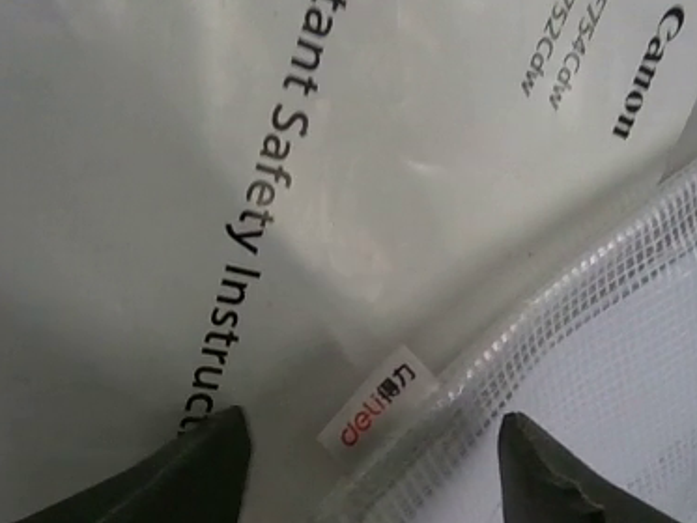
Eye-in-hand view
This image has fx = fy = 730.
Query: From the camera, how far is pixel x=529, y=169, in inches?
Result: Its depth is about 6.6 in.
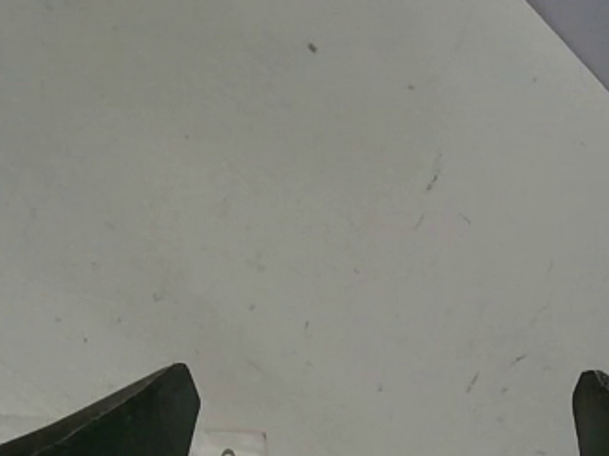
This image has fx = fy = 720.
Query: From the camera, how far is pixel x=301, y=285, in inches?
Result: Its depth is about 15.2 in.
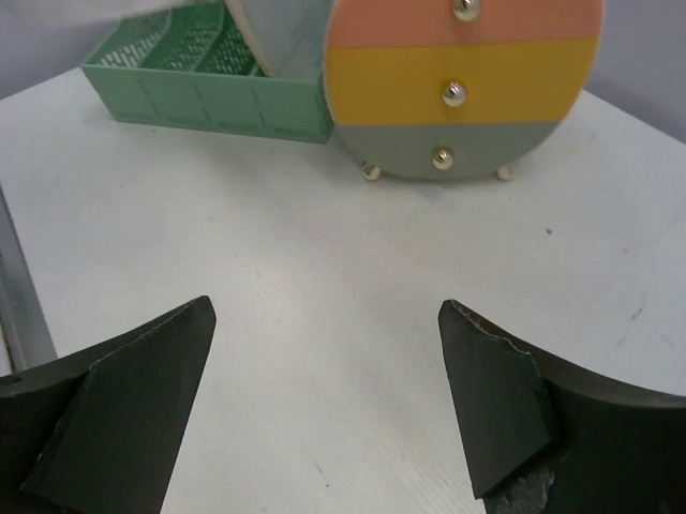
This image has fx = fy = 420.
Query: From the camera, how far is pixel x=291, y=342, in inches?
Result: Its depth is about 15.7 in.
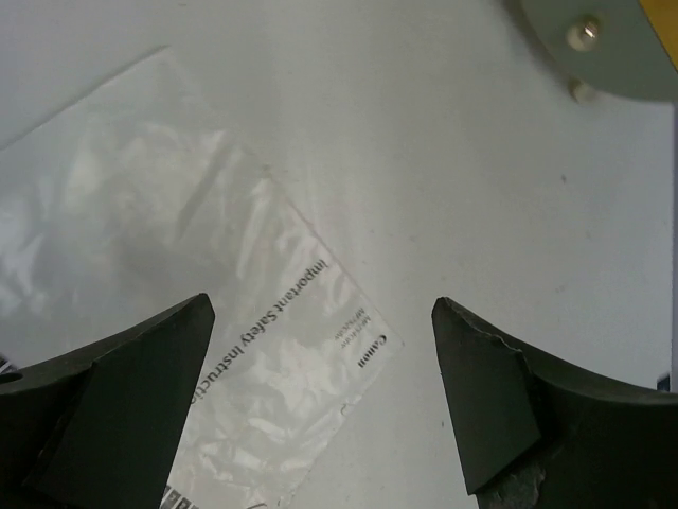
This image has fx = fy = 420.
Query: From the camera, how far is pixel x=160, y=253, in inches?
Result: Its depth is about 9.3 in.
